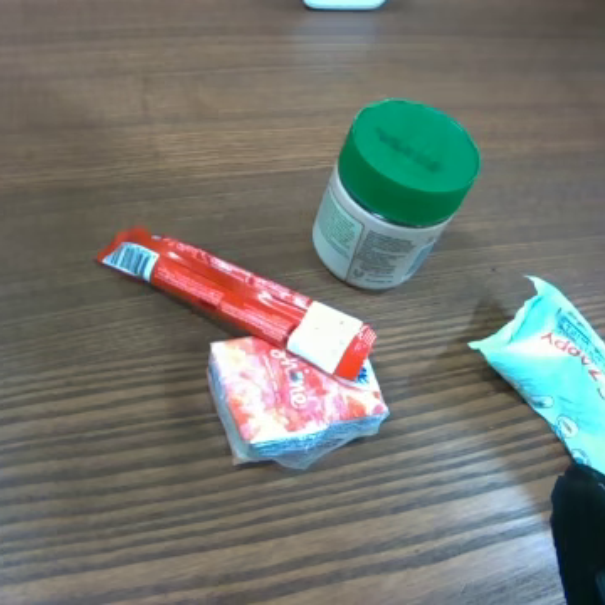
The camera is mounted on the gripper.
Does the red-and-white packet at x=293, y=400 sit sideways between the green-lidded jar and the image's right edge? no
Scanning the photo from its left edge to its right, does the centre come before or after the teal pouch? before
Would shifting the green-lidded jar a little to the right in the picture bring it closer to the red-and-white packet at x=293, y=400 there? no
